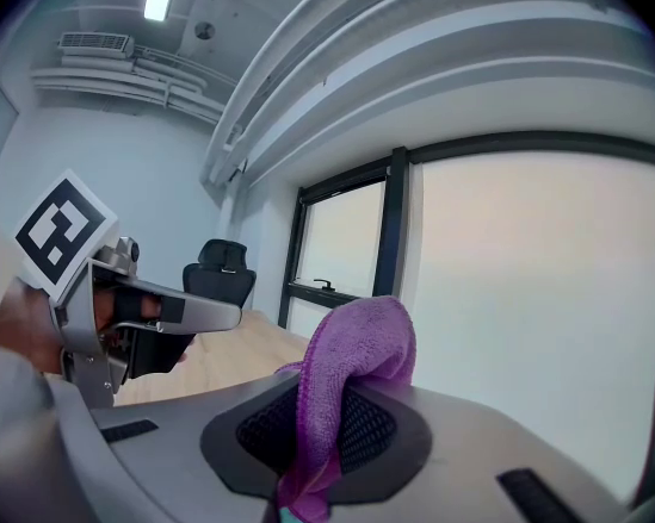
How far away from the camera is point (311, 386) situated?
0.071 m

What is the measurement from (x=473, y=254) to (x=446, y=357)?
0.460 meters

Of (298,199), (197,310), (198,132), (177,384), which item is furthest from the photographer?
(198,132)

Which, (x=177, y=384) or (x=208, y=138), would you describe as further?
(x=208, y=138)

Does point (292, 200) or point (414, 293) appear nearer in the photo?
point (414, 293)

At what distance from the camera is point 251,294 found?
1.300 m

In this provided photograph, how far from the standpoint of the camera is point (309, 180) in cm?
140.6

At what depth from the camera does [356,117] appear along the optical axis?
0.819 m

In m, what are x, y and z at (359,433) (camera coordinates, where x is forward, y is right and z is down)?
(0.063, 0.016, 0.081)

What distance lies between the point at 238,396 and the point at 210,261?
1.146 metres

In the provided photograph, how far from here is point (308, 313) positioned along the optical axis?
127.4cm

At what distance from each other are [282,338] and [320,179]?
3.880ft

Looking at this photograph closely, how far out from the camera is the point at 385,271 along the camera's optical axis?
83.3cm

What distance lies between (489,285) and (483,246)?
0.165m

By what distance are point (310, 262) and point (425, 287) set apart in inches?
33.63

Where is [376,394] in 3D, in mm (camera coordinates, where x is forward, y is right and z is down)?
(67, 22, 59)

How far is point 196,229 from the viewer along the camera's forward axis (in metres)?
1.806

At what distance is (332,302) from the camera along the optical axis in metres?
1.104

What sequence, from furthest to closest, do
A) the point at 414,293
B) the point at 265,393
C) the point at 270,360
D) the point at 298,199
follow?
the point at 298,199 > the point at 414,293 > the point at 270,360 > the point at 265,393

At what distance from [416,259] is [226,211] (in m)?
1.789

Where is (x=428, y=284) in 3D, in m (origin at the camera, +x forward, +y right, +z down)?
(0.774, 0.471, 0.097)

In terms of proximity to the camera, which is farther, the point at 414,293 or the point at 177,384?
the point at 414,293

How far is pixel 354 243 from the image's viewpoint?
1.123m
